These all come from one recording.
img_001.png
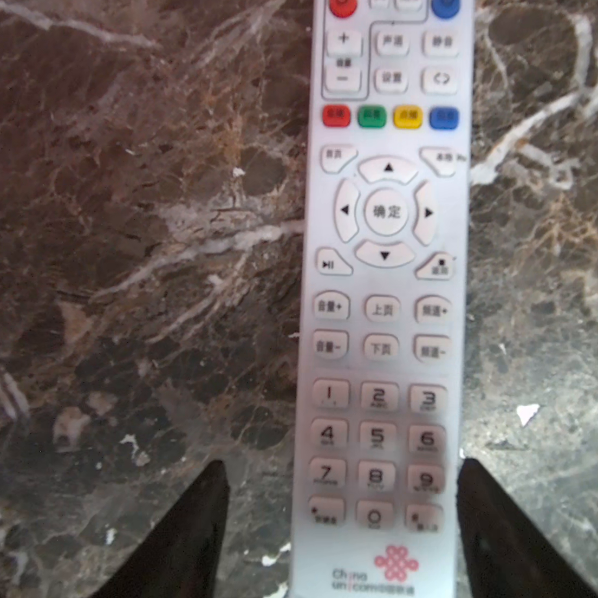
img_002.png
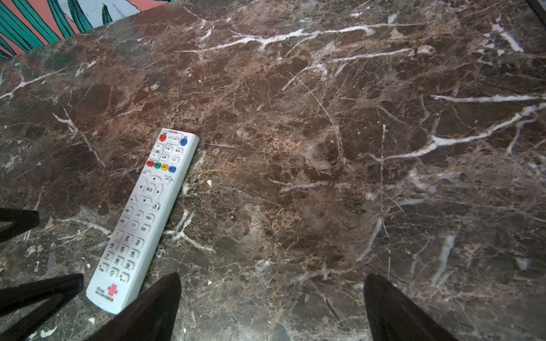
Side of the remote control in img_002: left.
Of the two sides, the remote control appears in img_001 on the right.
